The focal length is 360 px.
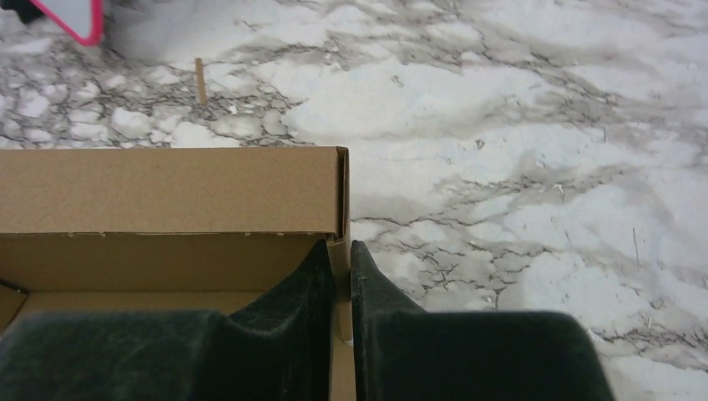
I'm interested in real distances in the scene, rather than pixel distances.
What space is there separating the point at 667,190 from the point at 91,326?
0.29 metres

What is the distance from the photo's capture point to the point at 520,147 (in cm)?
24.6

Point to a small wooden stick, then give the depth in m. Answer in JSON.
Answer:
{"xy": [200, 81], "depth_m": 0.292}

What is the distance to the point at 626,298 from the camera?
0.670ft

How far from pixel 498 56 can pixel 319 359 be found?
266 mm

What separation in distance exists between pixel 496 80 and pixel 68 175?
264 mm

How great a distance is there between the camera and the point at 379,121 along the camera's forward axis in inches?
10.36

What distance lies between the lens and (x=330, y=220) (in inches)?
3.68

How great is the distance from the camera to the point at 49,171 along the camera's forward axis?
9.6cm

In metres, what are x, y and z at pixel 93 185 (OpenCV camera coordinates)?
(-0.069, -0.004, 0.094)

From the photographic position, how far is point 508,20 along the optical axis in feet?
0.95

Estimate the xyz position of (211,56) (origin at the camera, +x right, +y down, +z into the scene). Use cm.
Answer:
(-12.1, -12.2, 30.2)

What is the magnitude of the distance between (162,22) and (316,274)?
327 mm

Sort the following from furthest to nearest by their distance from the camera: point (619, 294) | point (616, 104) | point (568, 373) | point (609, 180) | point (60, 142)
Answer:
point (60, 142)
point (616, 104)
point (609, 180)
point (619, 294)
point (568, 373)

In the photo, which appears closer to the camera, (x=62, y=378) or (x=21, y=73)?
(x=62, y=378)

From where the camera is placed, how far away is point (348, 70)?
284mm

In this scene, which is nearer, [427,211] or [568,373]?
[568,373]

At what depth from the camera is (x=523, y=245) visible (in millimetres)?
221

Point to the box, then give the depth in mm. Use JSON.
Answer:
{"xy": [167, 188], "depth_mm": 94}
